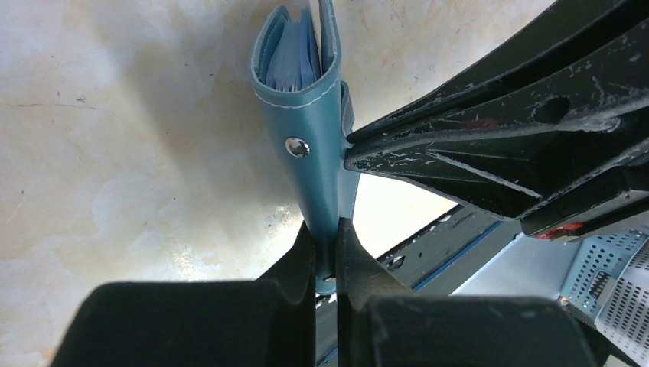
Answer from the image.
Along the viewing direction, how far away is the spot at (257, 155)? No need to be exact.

Roughly 16 cm from the viewpoint.

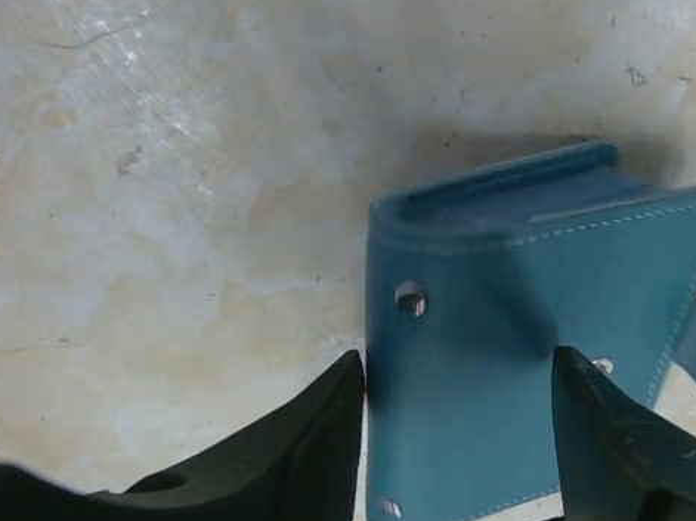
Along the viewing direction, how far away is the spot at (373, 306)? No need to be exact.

Roughly 13 cm from the viewpoint.

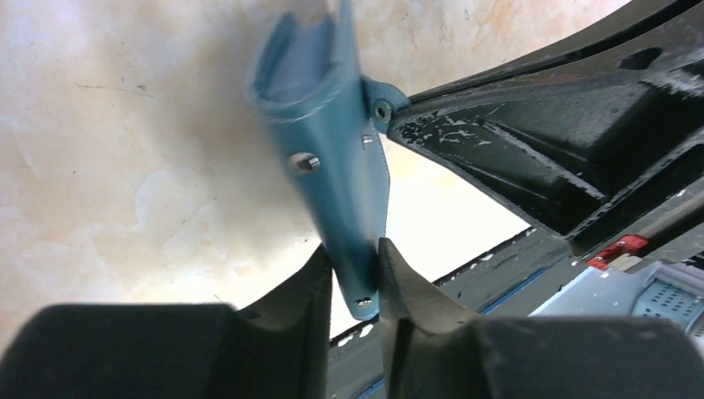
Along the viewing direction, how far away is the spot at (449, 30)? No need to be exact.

Roughly 19 cm from the viewpoint.

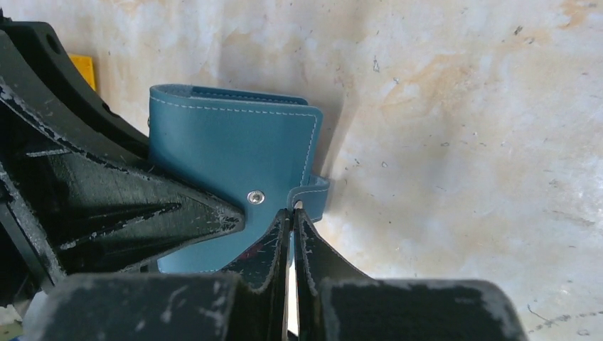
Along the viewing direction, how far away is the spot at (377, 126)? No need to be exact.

Roughly 15 cm from the viewpoint.

